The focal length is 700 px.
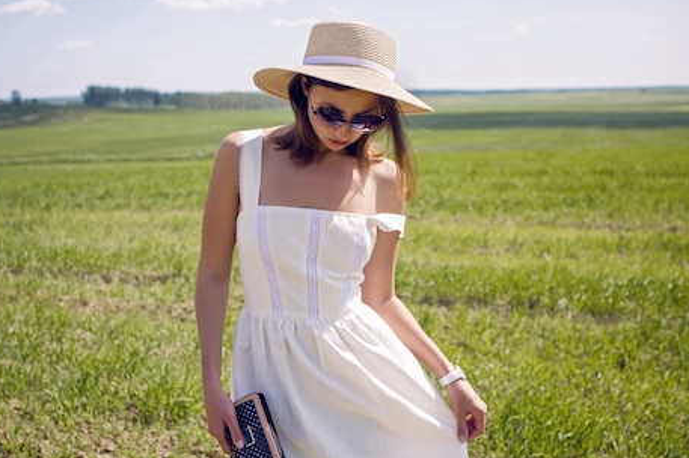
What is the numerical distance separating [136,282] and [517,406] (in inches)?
193

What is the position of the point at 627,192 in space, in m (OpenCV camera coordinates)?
(6.92, -0.89, 17.31)

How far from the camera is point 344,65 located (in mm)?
2237

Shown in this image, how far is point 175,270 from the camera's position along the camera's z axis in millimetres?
8392

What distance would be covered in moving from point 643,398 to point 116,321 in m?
4.30

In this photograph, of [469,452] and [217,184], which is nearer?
[217,184]

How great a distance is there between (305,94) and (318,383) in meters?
0.95

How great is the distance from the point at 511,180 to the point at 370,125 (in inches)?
730

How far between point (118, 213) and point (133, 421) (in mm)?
10386

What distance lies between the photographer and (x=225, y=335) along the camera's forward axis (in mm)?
5967

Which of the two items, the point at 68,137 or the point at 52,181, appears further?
the point at 68,137

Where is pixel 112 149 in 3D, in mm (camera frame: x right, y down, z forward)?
(-14956, -5090, 45081)

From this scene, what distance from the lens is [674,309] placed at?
283 inches

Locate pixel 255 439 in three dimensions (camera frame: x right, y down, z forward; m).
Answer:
(-0.26, 0.61, 2.00)

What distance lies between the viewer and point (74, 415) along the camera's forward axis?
13.9 feet

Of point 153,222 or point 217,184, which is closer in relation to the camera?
point 217,184

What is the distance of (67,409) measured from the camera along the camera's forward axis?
433 centimetres

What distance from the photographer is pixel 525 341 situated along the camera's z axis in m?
6.22

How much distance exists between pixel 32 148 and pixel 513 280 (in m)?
45.3

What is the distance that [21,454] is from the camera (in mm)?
3773

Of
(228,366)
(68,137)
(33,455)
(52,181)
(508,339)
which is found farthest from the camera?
(68,137)

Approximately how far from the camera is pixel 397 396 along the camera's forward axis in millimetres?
2191

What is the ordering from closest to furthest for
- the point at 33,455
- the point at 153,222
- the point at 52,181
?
the point at 33,455
the point at 153,222
the point at 52,181
